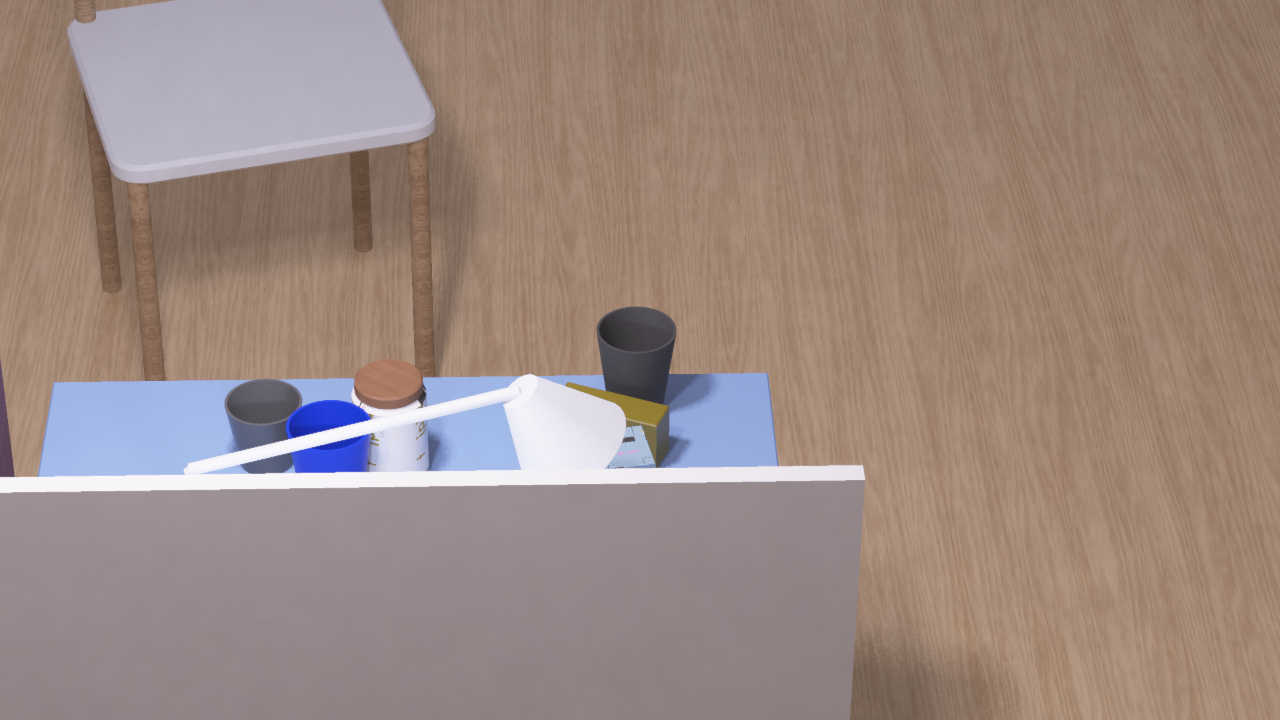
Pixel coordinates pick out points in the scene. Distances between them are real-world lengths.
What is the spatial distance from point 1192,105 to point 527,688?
2.79m

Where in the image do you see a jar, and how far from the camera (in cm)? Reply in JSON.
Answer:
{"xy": [391, 397], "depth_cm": 357.6}

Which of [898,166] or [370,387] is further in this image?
[898,166]

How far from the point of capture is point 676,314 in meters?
5.05

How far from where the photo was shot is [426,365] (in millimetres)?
4841

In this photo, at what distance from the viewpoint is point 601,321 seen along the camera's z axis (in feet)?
12.24

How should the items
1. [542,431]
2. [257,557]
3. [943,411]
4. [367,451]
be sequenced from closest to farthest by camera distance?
[257,557], [542,431], [367,451], [943,411]

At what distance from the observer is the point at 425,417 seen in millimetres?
3234

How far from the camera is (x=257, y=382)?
3.67 metres

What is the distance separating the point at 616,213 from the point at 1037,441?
2.673 ft

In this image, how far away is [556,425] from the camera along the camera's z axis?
322.7cm

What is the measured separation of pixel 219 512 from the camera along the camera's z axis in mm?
2878

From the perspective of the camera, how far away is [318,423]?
360.5 centimetres

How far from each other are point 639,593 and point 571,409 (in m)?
0.33

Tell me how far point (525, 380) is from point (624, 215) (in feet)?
6.65

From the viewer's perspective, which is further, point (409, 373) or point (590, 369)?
point (590, 369)

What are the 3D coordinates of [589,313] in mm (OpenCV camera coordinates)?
(-74, -68, 5046)

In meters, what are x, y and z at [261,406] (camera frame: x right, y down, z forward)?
(-0.405, 0.050, 3.689)
